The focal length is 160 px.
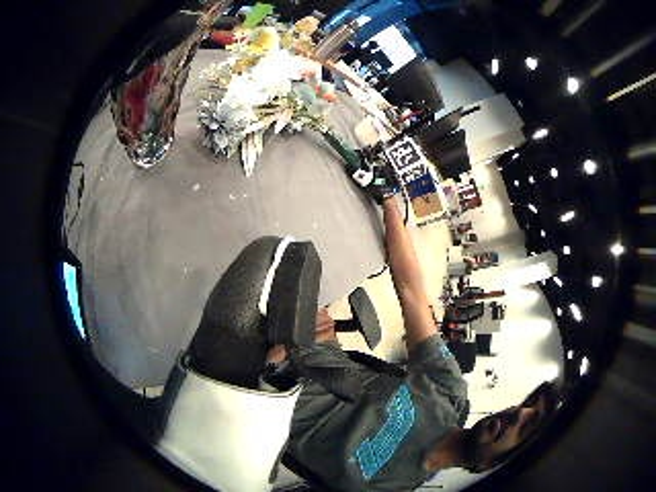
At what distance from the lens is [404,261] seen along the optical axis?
37.3 cm

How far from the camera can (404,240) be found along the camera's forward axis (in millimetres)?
398
